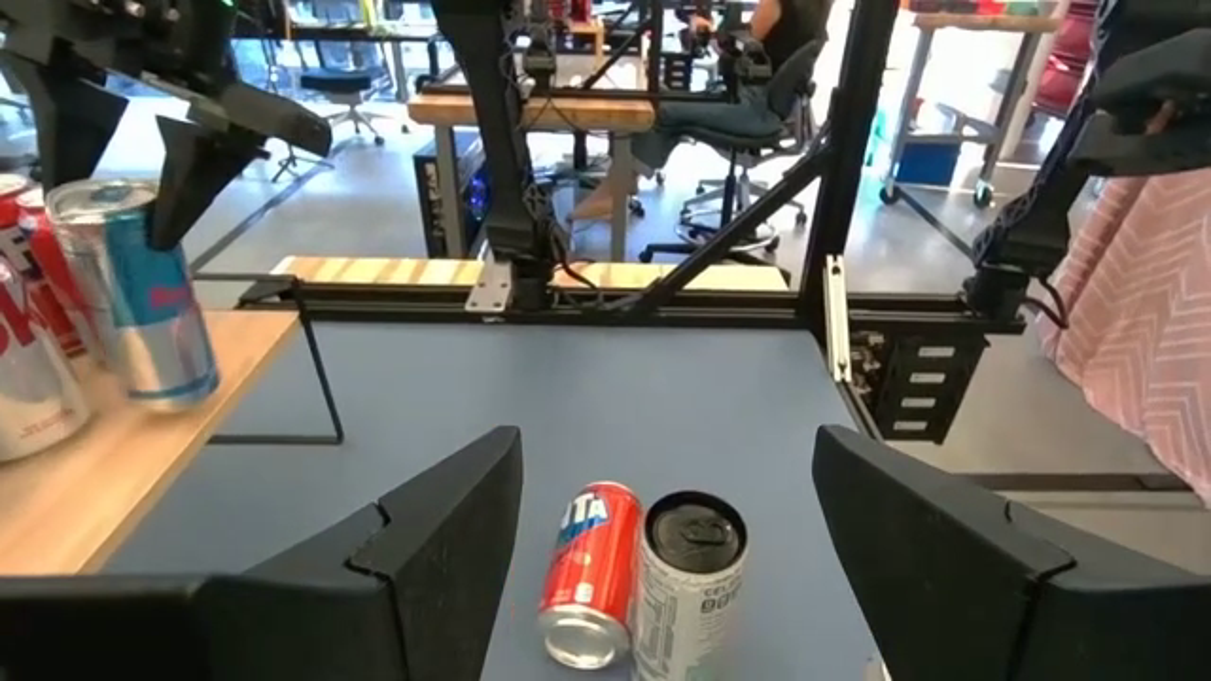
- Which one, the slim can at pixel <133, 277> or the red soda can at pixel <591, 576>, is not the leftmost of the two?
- the red soda can
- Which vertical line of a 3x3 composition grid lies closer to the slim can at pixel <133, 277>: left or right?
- left
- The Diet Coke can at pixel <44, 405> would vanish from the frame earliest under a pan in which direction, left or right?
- right
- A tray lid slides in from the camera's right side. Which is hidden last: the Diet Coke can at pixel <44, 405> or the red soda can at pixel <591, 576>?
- the Diet Coke can
